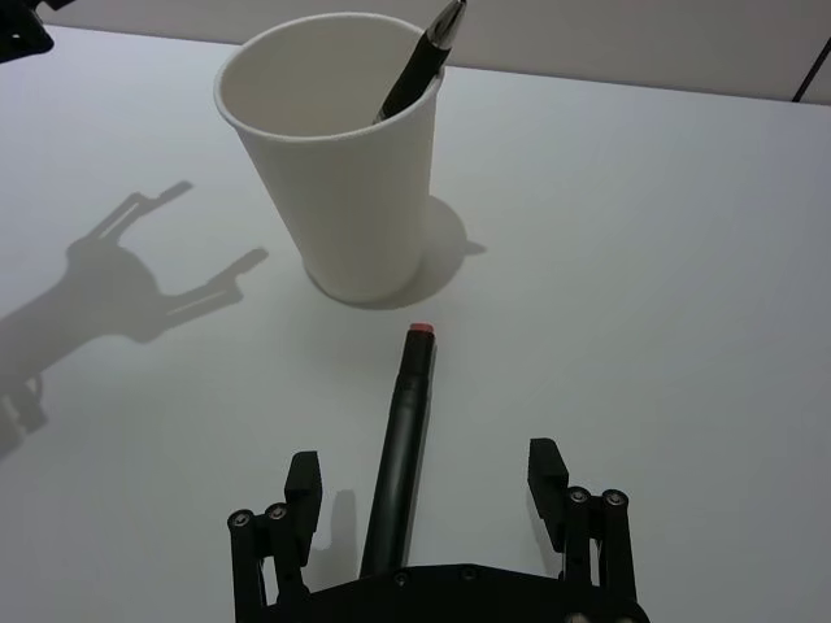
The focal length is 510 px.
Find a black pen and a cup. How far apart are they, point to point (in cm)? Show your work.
Black pen: pixel (434, 46), depth ≈ 17.3 cm
Cup: pixel (301, 91), depth ≈ 23.4 cm
Offset in the image plane ≈ 5.9 cm
Depth offset = 23.4 - 17.3 = 6.1 cm
Distance = √(offset in the image plane² + depth offset²) = √(5.9² + 6.1²) = 8.5 cm
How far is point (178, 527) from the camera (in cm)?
21.3
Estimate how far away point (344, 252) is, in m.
0.238
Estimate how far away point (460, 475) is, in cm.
22.0
